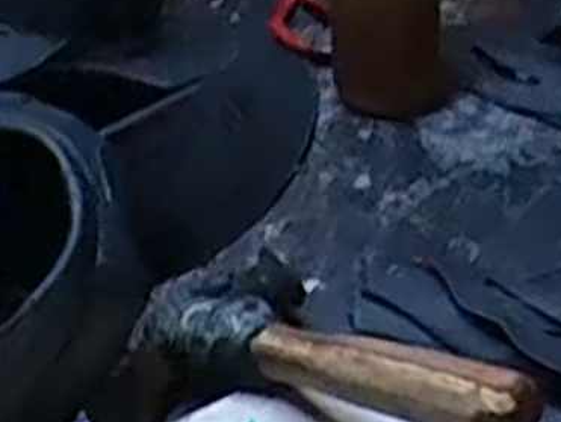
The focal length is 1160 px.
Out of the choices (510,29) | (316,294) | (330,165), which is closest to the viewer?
(316,294)

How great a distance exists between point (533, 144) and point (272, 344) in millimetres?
234

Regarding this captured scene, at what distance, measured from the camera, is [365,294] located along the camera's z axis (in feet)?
1.688

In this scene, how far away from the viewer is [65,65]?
1.891ft

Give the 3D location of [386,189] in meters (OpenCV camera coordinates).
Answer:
(0.055, -0.011, 0.601)

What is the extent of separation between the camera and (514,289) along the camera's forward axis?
1.656ft

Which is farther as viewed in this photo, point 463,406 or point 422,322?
point 422,322

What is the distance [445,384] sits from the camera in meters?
0.382

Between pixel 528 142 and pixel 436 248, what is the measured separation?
10.6 cm

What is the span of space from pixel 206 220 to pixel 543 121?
195 mm

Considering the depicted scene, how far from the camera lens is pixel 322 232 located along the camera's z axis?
22.98 inches

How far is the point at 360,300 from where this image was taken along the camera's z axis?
1.685 feet

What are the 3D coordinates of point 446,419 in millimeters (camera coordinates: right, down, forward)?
(54, 67, 377)

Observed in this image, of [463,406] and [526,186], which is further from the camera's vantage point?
[526,186]

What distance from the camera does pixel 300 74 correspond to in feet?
2.215

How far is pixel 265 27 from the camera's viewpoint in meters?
0.719

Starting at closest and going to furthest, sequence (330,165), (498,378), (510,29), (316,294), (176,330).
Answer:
(498,378) → (176,330) → (316,294) → (330,165) → (510,29)

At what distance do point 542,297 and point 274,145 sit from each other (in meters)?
0.174

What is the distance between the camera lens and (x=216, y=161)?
0.582 meters

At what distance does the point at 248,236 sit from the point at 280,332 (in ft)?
0.452

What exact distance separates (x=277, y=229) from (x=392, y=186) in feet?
0.214

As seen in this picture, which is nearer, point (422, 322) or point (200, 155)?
point (422, 322)

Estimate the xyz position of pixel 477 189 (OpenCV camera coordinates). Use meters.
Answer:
(0.100, -0.011, 0.590)
